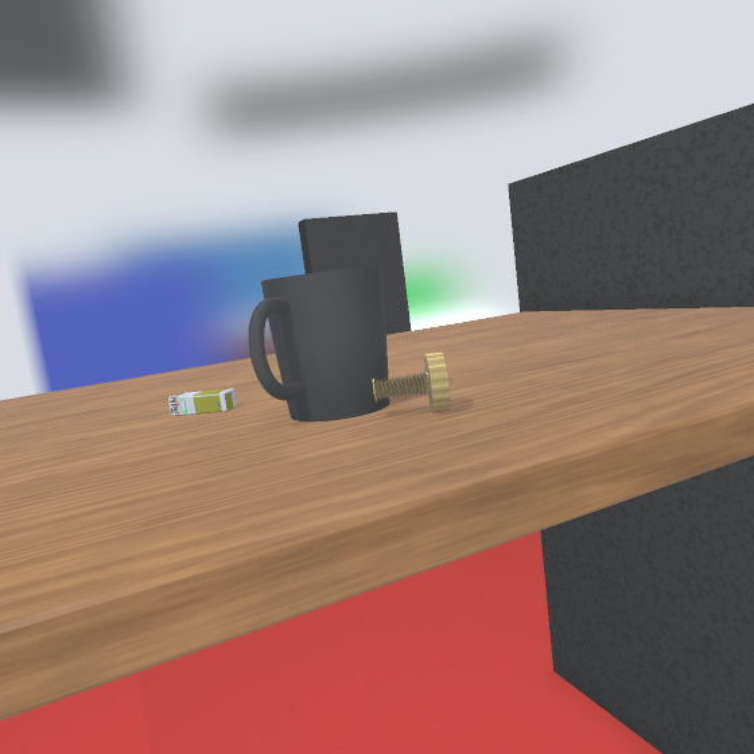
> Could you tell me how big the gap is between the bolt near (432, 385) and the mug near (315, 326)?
1.2 cm
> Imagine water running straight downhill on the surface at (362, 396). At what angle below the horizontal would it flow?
85°
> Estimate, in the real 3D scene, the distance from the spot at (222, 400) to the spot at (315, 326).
14.1 cm
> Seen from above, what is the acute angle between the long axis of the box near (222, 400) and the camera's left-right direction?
14°
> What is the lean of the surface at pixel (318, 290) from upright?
2°
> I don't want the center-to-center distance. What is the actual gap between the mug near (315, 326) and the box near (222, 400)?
7.0 cm
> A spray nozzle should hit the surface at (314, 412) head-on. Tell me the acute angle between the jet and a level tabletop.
5°
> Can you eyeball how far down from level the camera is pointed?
9°
